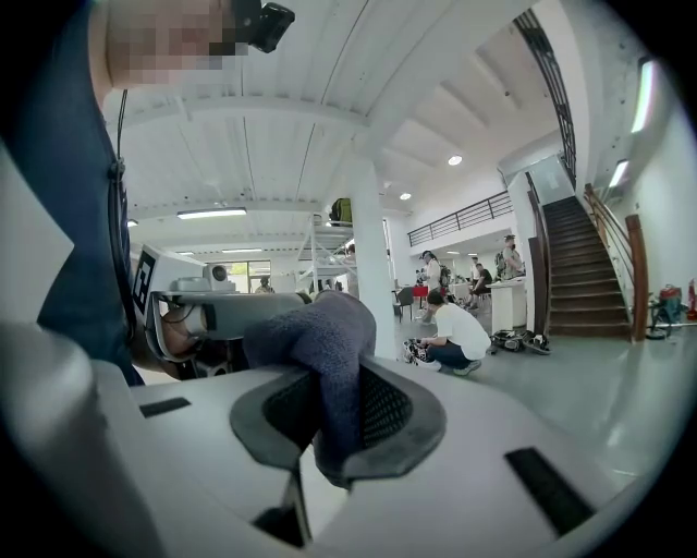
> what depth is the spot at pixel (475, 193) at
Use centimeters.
approx. 508.8 cm
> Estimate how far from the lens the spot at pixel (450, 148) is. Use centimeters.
approx. 490.7 cm
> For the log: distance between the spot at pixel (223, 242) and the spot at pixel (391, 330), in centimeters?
approx. 472.5 cm
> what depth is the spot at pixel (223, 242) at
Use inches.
approx. 152.5 in
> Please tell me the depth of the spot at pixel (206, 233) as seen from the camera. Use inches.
approx. 139.1 in
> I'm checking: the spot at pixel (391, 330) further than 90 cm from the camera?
yes
